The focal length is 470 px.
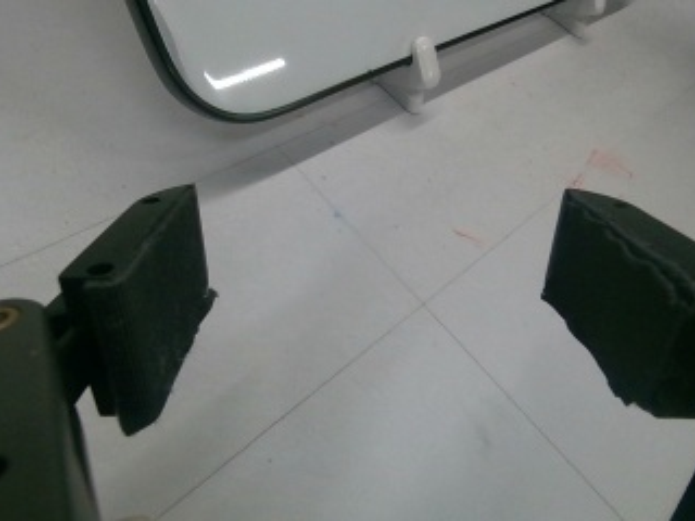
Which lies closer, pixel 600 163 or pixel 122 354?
pixel 122 354

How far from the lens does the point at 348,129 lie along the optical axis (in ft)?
0.730

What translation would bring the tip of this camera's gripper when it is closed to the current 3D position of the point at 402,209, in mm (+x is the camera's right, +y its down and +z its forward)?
(19, -17, 96)

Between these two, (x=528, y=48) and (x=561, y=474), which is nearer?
(x=561, y=474)

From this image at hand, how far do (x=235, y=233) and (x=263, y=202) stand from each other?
19 mm

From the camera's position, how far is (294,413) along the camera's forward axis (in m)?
0.148

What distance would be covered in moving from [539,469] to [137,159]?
7.31 inches

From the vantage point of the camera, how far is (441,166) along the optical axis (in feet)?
0.735

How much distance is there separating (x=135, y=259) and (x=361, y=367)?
0.100 metres

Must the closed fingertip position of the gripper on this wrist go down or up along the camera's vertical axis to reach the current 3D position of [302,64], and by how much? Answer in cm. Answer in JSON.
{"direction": "up", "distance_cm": 7.1}

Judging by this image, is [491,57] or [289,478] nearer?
[289,478]

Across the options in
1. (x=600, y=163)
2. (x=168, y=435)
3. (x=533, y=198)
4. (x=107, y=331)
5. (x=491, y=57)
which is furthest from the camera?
(x=491, y=57)

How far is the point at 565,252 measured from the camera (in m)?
0.100

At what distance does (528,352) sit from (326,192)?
0.338ft

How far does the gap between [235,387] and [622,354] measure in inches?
4.26

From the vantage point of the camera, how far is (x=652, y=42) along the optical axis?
0.346 meters

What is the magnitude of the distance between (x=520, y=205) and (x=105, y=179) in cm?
17.9

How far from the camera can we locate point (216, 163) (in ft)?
0.635

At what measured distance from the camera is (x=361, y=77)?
19.9 cm

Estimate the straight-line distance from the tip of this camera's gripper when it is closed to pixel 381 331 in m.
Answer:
0.070

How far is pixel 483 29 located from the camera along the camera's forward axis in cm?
24.4

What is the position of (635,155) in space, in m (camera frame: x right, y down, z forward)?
(0.164, -0.060, 0.266)

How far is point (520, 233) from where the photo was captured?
0.696ft

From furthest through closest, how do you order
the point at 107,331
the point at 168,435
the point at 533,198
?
the point at 533,198
the point at 168,435
the point at 107,331

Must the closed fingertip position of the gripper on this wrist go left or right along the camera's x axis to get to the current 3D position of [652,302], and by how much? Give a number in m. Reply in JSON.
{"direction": "right", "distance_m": 0.046}

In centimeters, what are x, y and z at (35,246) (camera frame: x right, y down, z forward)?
(-10.4, -0.5, 15.8)

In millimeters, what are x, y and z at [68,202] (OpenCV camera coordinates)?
(-100, -21, 169)
